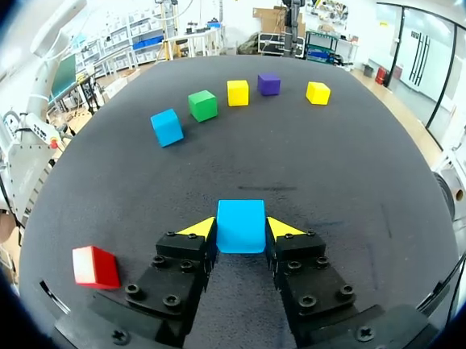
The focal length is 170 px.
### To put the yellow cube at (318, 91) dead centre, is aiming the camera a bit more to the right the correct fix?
yes

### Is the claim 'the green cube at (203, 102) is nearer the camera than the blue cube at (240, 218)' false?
yes

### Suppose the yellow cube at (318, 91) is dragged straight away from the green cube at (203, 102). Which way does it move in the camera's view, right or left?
right

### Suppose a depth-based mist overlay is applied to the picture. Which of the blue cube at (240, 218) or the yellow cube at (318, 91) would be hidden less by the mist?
the blue cube

